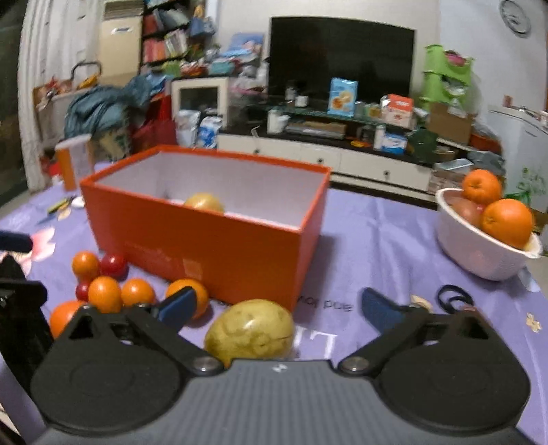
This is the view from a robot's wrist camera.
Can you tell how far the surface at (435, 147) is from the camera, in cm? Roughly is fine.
122 cm

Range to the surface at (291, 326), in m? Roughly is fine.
0.18 m

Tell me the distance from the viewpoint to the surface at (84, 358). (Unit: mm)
41 mm

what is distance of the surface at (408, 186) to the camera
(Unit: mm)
1407 mm

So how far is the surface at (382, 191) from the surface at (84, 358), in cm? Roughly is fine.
161 cm

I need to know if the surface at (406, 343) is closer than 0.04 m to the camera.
No

